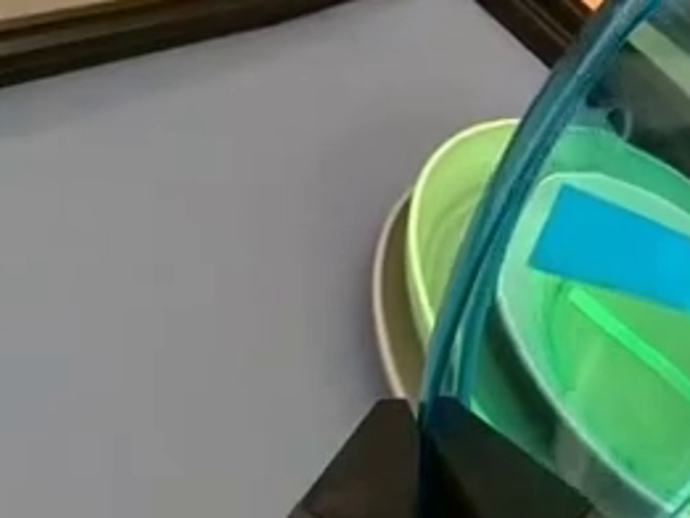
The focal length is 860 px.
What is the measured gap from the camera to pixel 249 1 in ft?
1.491

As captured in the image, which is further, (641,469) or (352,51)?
(352,51)

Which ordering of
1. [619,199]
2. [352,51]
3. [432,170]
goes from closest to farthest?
1. [619,199]
2. [432,170]
3. [352,51]

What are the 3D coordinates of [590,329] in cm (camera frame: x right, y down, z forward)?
(4.1, 1.2, 14.3)

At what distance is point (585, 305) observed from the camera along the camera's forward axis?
0.142 meters

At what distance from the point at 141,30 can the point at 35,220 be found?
0.408ft

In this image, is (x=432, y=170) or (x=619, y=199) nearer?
(x=619, y=199)

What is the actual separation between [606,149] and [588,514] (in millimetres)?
78

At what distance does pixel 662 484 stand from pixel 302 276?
22.7 centimetres

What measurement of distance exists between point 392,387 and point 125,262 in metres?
0.114

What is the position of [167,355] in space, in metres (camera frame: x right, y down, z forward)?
(-0.065, 0.036, 0.312)

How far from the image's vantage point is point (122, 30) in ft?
1.305

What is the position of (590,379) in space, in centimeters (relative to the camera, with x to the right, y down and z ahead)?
(4.1, 2.0, 14.4)

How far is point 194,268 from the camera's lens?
13.49 inches

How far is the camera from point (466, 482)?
8.0 cm

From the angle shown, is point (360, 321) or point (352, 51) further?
point (352, 51)

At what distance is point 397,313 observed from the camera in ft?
1.130

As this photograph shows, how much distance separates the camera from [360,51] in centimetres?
49.1

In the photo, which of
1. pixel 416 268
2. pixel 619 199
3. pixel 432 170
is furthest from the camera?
pixel 432 170

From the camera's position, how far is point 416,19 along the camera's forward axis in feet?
1.763

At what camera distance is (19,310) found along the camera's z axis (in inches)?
11.73

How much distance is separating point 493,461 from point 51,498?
0.213 meters

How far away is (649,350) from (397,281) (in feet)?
0.682
